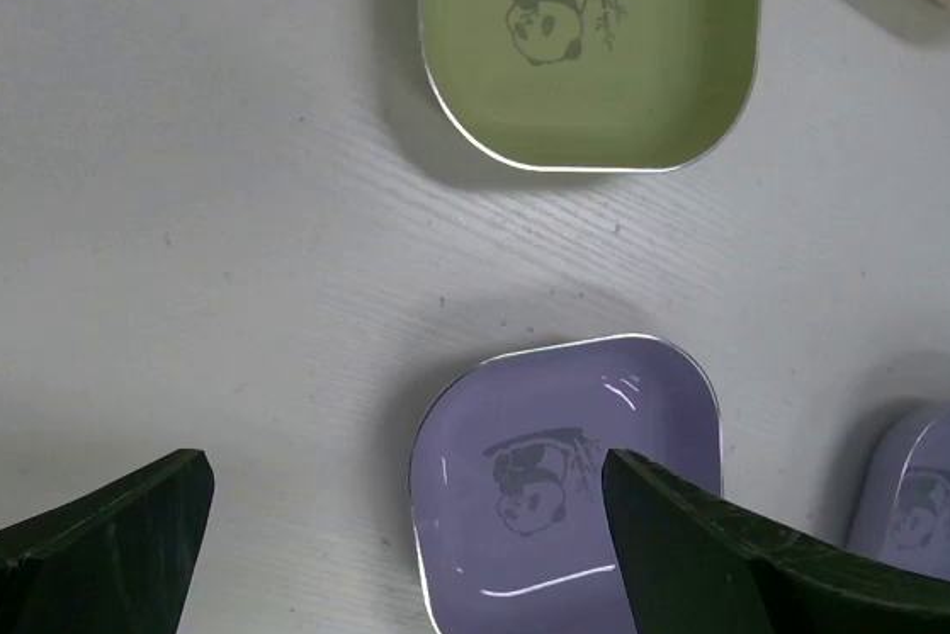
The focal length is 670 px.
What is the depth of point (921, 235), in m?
0.344
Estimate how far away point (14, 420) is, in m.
0.250
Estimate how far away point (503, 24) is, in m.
0.272
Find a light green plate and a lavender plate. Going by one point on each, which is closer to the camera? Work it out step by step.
Light green plate: pixel (587, 58), depth ≈ 28.3 cm
Lavender plate: pixel (561, 500), depth ≈ 31.4 cm
Compare the depths: 28.3 < 31.4
Answer: light green plate
